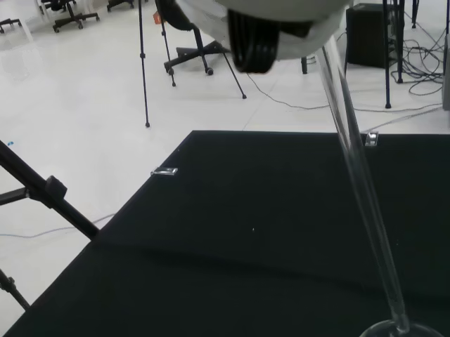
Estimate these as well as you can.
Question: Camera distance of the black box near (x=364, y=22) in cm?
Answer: 269.3

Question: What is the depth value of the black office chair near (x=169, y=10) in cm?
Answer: 299.4

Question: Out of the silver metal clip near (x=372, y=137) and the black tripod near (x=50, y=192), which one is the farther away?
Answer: silver metal clip

